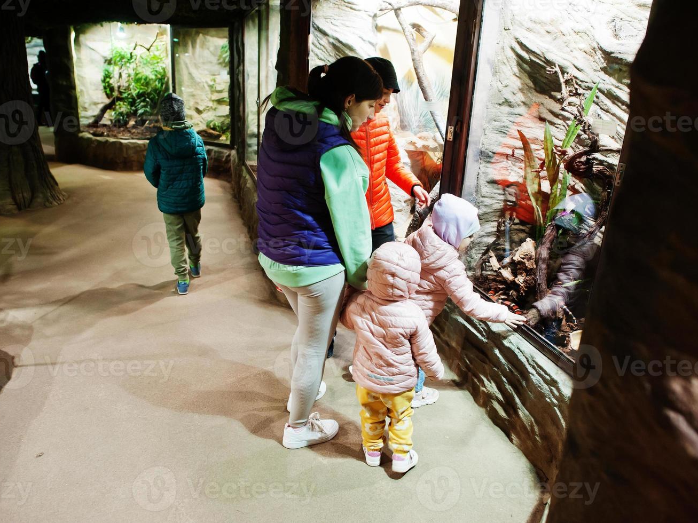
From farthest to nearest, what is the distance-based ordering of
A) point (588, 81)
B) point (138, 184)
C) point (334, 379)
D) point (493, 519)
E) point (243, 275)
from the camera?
point (138, 184) → point (243, 275) → point (334, 379) → point (588, 81) → point (493, 519)

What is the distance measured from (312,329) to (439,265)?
1.99ft

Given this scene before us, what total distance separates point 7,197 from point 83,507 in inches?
214

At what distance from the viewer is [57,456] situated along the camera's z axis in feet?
7.66

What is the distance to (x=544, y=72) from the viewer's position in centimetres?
275

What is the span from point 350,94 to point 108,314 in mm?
2735

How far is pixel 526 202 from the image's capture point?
2.88 metres

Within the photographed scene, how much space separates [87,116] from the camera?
10.6 m

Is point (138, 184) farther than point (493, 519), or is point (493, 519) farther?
point (138, 184)

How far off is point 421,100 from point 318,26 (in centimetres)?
117

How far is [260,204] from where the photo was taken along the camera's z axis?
7.01 ft

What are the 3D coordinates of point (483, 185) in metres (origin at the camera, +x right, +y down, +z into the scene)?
(0.78, -0.44, 3.03)

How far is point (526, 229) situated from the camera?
2.91m

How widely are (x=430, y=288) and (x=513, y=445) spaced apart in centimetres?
91

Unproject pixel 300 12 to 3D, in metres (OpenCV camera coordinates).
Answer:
(-0.38, -1.97, 4.09)

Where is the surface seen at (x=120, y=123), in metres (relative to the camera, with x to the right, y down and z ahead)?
(-4.86, -2.94, 10.85)

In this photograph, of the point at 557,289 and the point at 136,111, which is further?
the point at 136,111

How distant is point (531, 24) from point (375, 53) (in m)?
1.56

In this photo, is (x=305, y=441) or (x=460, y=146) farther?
(x=460, y=146)

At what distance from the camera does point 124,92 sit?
428 inches

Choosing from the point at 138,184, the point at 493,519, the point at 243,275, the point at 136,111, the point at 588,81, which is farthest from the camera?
the point at 136,111

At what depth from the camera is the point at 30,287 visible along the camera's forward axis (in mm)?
4133

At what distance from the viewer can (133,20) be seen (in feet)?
26.7
